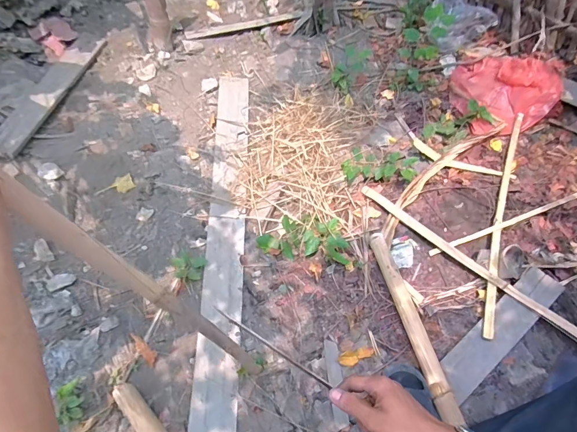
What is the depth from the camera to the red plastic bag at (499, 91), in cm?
138.4
